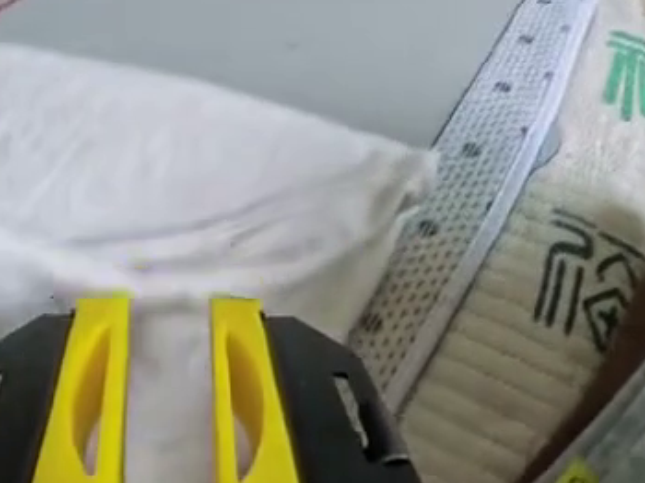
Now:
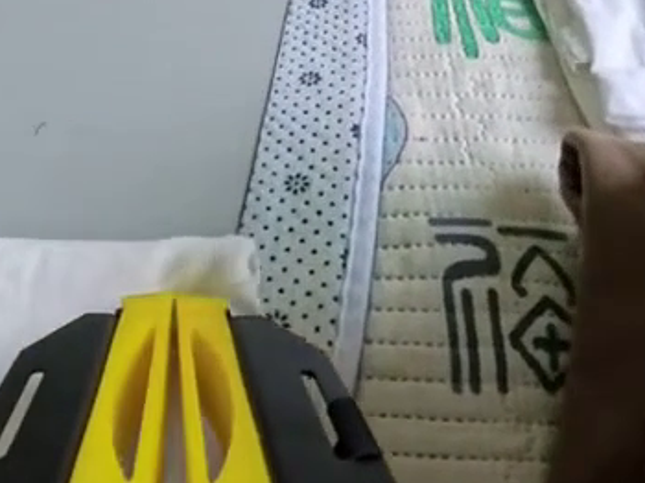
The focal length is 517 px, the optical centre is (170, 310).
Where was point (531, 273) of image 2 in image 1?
[612, 270]
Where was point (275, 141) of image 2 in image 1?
[464, 118]
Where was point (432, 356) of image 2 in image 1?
[525, 292]
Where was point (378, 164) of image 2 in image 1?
[532, 159]
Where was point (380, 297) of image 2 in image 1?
[502, 243]
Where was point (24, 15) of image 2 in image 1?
out of view
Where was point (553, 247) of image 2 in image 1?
[633, 261]
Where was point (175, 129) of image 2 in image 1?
[397, 85]
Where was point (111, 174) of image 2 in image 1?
[342, 97]
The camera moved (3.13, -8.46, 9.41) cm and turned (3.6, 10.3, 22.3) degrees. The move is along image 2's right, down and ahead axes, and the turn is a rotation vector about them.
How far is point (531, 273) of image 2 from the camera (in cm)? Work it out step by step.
Same point in image 1: (612, 270)
Lens distortion: too large to triangulate
Depth ≈ 20.8 cm
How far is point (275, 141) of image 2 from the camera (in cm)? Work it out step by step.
Same point in image 1: (464, 118)
Lens distortion: too large to triangulate
Depth ≈ 26.9 cm
